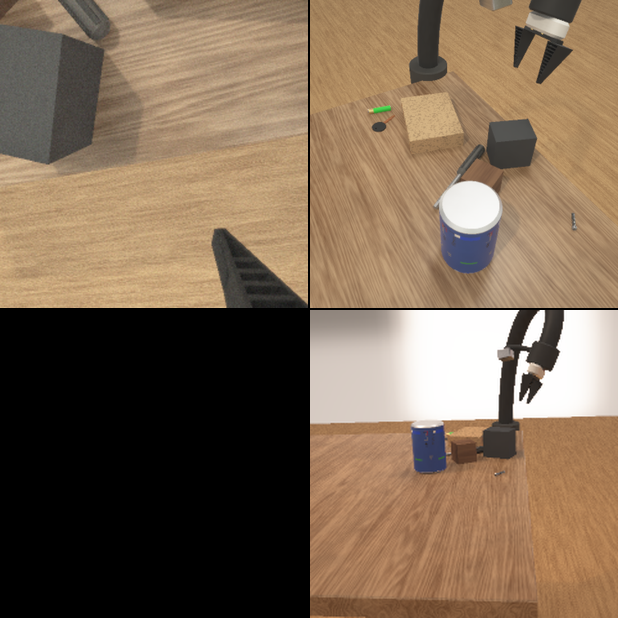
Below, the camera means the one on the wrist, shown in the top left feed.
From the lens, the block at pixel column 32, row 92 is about 16.8 cm away.
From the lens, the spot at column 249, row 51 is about 21.0 cm away.
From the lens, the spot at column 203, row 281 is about 104.6 cm away.
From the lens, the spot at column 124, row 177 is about 102.2 cm away.
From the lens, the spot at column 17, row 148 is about 17.6 cm away.
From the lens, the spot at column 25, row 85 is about 16.8 cm away.
